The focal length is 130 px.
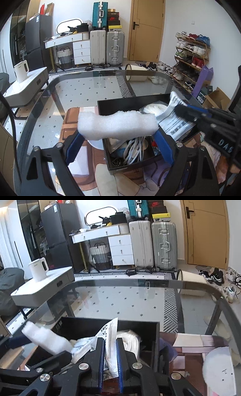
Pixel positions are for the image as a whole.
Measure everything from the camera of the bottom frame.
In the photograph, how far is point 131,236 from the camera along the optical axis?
165.5 centimetres

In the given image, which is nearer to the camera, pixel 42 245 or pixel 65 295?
pixel 65 295

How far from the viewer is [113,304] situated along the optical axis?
0.40 meters

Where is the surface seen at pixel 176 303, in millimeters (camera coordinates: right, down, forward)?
(171, 14, 355)

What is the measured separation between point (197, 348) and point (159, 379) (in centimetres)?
19.4

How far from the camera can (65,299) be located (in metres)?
0.47

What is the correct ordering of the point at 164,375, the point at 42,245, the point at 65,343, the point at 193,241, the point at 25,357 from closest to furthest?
the point at 164,375, the point at 65,343, the point at 25,357, the point at 193,241, the point at 42,245

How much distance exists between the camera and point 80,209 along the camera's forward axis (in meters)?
1.95

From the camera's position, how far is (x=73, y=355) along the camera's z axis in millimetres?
129

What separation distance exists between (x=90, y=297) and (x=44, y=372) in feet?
1.22

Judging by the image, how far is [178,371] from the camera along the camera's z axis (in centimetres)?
17.2

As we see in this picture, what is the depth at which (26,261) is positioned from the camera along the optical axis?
95.27 inches

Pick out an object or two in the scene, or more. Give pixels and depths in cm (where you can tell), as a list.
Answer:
- patterned rug [135, 305]
- white printed plastic pouch [110, 333]: 12.4 cm

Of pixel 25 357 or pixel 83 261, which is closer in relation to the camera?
pixel 25 357

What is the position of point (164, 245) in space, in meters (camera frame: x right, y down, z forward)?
(0.606, -0.728, 1.568)

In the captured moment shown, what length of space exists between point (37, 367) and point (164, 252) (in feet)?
5.98

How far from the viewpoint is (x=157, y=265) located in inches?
70.03

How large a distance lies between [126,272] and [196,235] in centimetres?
145.1
